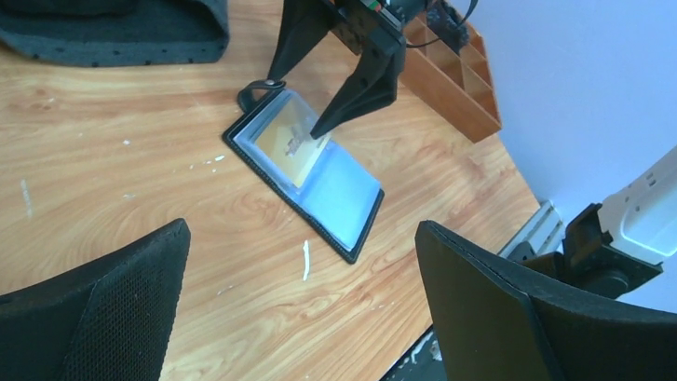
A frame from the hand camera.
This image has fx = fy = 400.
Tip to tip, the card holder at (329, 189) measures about 17.2cm.
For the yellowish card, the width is 5.3cm.
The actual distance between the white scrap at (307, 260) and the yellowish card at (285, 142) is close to 10.2cm.
